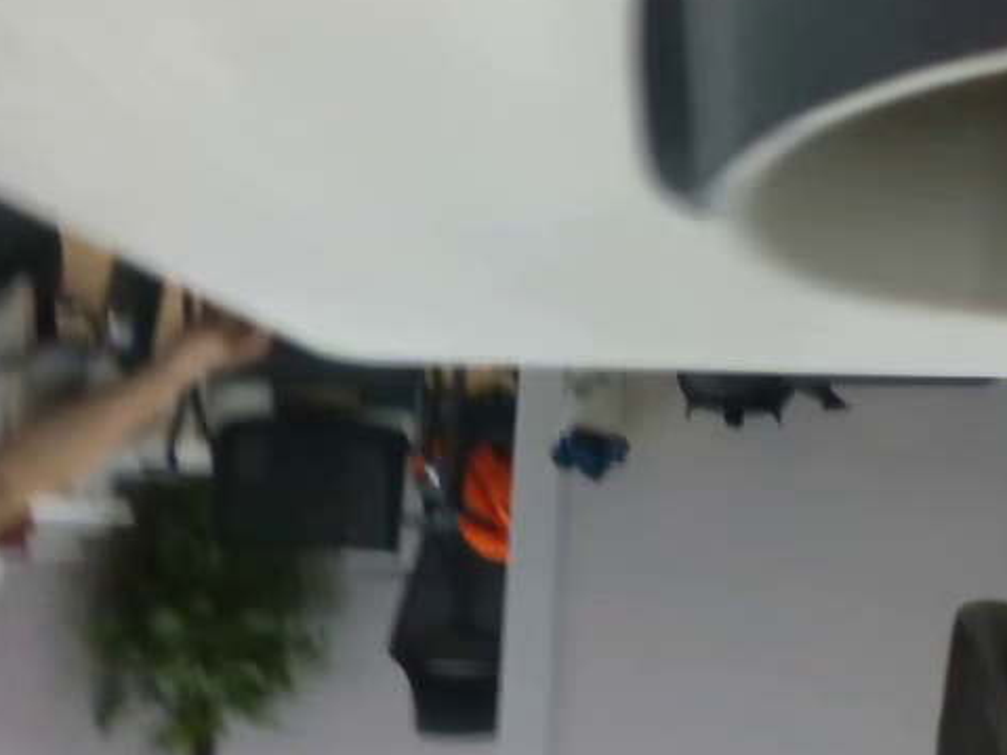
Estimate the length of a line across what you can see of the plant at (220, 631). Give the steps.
True span ≈ 64.2 cm
Opposite edges: (105, 586), (309, 666)
Span in the image = √((309 − 105)² + (666 − 586)²) = 219 px
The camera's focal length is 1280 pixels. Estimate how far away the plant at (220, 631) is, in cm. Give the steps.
Depth = focal length × true span ÷ span in the image = 1280 × 64.2 ÷ 219 = 375.2 cm
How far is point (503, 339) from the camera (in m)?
0.633
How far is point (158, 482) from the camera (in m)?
3.816
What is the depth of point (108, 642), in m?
3.810
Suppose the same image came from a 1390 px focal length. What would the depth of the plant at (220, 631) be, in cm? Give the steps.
Depth = focal length × true span ÷ span in the image = 1390 × 64.2 ÷ 219 = 407.5 cm
